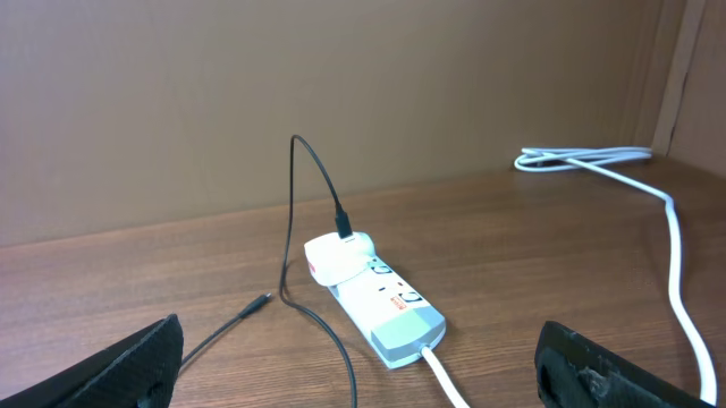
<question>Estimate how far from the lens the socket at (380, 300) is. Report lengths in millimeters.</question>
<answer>343 millimeters.</answer>
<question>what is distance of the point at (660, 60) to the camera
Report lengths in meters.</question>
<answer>0.587 meters.</answer>
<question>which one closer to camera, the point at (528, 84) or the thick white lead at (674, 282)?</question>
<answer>The thick white lead at (674, 282).</answer>
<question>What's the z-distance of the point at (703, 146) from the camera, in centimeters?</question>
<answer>54.2 centimeters.</answer>
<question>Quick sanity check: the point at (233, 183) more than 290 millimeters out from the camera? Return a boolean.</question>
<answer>True</answer>
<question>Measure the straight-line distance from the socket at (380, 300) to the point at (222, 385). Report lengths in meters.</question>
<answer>0.154 meters.</answer>
